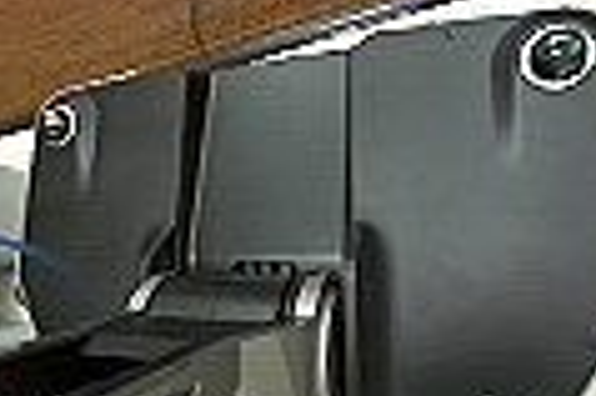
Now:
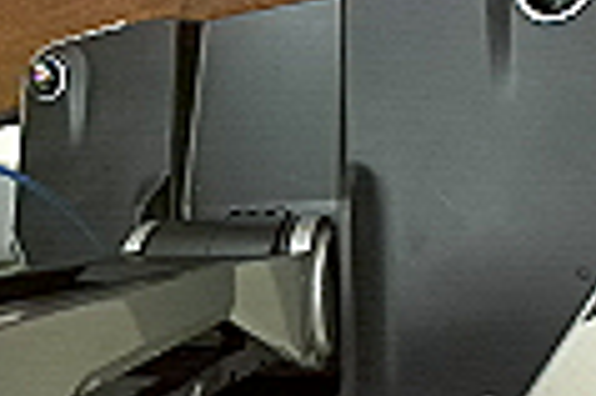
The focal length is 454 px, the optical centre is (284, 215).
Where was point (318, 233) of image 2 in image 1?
[322, 297]
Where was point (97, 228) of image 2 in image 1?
[102, 280]
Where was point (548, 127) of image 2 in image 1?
[553, 193]
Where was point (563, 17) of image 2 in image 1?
[564, 87]
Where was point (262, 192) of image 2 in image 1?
[268, 244]
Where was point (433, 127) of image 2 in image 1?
[438, 189]
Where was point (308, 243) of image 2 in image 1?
[312, 308]
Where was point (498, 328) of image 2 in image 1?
[504, 395]
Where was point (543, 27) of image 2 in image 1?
[547, 95]
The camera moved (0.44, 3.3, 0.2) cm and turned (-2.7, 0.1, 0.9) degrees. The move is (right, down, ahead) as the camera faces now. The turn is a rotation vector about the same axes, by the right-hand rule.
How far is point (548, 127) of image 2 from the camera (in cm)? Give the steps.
In image 1: (553, 193)
Lens distortion: small
Without the rotation = (553, 193) rotated by (2.7, -0.1, -0.9) degrees = (552, 167)
Disparity in y = 167 - 127 = 40 px
Pixels from centre = 167 - 215 = -48 px
Depth = (focal length * move down - pixels from centre * move ahead) / disparity = (454 * 3.3 - (-48) * 0.2) / 40 = (1498.2 - (-9.6)) / 40 = 1507.8 / 40 = 37.7 cm
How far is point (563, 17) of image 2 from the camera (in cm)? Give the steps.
In image 1: (564, 87)
Lens distortion: small
Without the rotation = (564, 87) rotated by (2.7, -0.1, -0.9) degrees = (565, 59)
Disparity in y = 59 - 17 = 42 px
Pixels from centre = 59 - 215 = -156 px
Depth = (focal length * move down - pixels from centre * move ahead) / disparity = (454 * 3.3 - (-156) * 0.2) / 42 = (1498.2 - (-31.2)) / 42 = 1529.4 / 42 = 36.4 cm
